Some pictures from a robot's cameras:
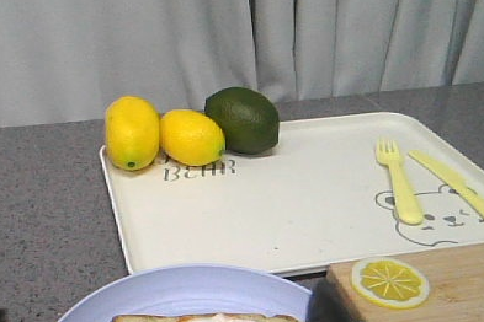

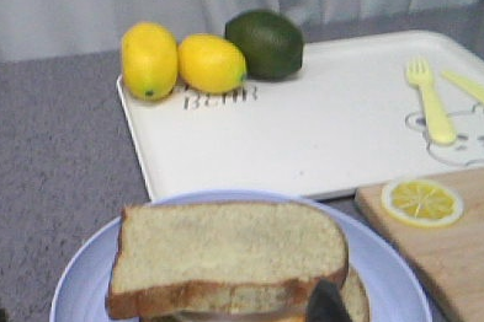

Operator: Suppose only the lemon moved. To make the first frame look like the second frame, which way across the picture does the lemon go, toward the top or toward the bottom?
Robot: Toward the top
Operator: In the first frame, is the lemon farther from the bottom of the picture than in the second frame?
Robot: No
